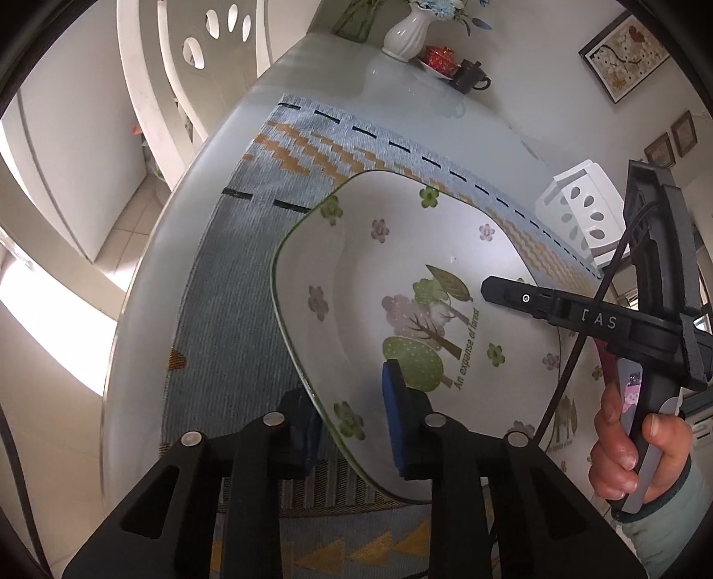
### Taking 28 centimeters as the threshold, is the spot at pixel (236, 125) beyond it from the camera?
No

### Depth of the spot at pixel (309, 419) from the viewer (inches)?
3.2 inches

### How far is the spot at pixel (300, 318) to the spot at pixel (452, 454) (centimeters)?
7.6 centimeters

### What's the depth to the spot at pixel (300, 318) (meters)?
0.109 meters

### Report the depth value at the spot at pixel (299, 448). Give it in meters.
0.069 meters

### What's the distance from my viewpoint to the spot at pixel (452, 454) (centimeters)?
6.1 centimeters

